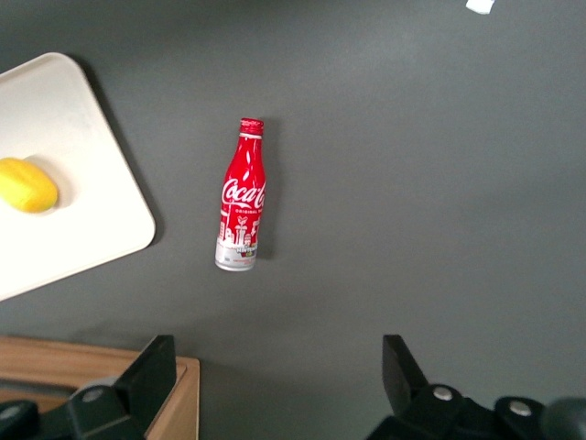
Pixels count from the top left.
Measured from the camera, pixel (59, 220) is forty-nine centimetres away.
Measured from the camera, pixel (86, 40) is forty-three centimetres away.
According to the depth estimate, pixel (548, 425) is eight centimetres from the camera.
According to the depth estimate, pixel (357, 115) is forty-four centimetres from the camera.
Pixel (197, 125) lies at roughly forty-five centimetres from the camera.
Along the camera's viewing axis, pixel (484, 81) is forty-two centimetres out.
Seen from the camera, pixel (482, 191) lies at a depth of forty-five centimetres.
